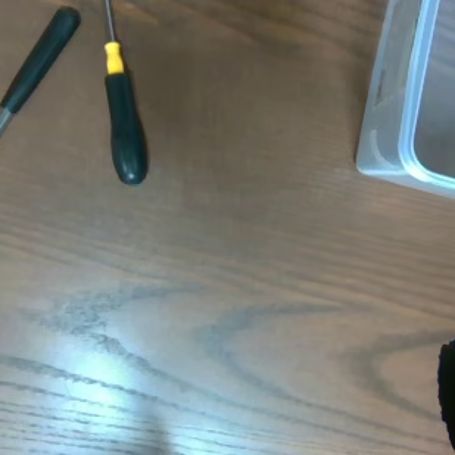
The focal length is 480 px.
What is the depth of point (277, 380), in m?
0.342
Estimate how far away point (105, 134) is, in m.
0.339
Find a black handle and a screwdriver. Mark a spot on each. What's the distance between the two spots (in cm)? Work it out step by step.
Black handle: at (59, 33), depth ≈ 33.3 cm
Screwdriver: at (127, 137), depth ≈ 32.7 cm
Offset across the image ≈ 8.8 cm
Depth offset = 33.3 − 32.7 = 0.6 cm
Total distance = √(offset across the image² + depth offset²) = √(8.8² + 0.6²) = 8.8 cm
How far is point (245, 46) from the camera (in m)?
0.352
